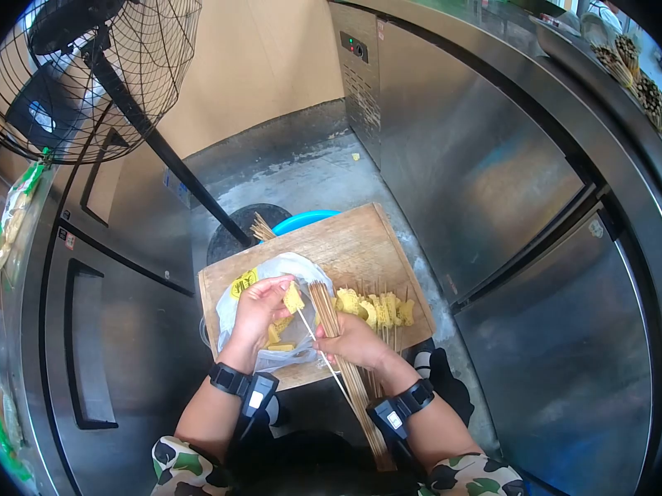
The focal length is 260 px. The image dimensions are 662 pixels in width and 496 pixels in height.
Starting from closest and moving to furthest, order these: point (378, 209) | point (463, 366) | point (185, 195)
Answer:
point (378, 209) → point (463, 366) → point (185, 195)

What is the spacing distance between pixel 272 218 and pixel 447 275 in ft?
2.27

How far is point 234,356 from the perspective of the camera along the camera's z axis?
0.994ft

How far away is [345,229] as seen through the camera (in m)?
0.58

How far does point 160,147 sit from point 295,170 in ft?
2.50

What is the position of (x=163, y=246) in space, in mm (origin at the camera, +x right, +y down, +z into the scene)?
(-543, -8, 700)

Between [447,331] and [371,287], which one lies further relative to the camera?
[447,331]

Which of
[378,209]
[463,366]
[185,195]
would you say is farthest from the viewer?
[185,195]

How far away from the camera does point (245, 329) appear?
0.32m

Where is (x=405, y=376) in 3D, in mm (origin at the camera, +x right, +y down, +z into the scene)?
(99, 169, 294)

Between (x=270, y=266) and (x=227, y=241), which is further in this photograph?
(x=227, y=241)

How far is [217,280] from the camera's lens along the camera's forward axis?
57.5 centimetres

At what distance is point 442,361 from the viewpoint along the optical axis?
505mm

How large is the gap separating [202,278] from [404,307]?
1.589 ft

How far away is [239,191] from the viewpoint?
3.841 ft

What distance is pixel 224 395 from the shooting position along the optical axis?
0.910 feet

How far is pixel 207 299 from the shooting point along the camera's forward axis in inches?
22.24

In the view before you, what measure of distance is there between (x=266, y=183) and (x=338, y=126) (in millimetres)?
449

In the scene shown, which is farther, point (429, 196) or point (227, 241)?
point (227, 241)

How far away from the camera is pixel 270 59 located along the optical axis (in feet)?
2.44

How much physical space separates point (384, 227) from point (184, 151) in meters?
0.94

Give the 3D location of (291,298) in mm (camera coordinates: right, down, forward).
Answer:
(-61, 78, 387)

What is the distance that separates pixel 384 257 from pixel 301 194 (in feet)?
2.25
